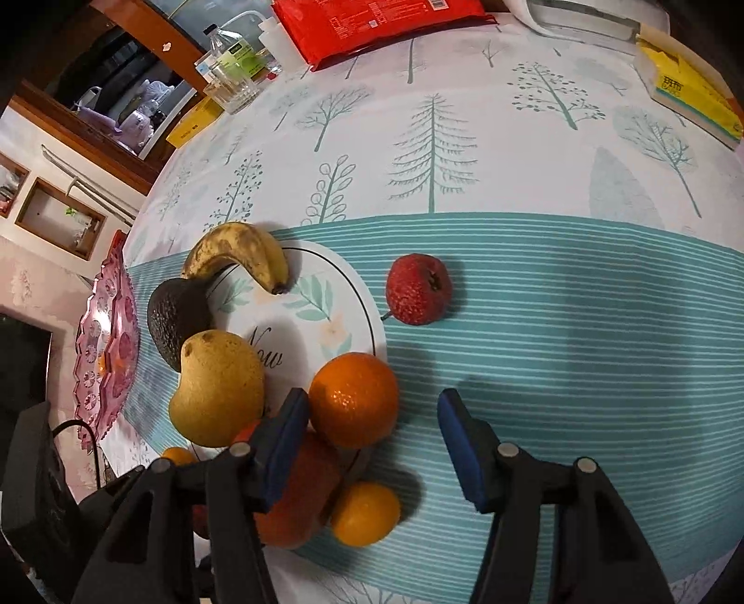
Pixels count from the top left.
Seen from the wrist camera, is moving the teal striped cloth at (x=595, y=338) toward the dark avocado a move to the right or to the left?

left

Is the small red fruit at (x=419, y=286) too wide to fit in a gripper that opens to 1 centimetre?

yes

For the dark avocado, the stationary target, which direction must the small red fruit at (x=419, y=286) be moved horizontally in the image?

left

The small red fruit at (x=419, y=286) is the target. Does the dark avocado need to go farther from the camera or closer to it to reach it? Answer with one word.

closer

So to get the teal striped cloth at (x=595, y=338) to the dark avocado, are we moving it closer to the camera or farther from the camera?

farther

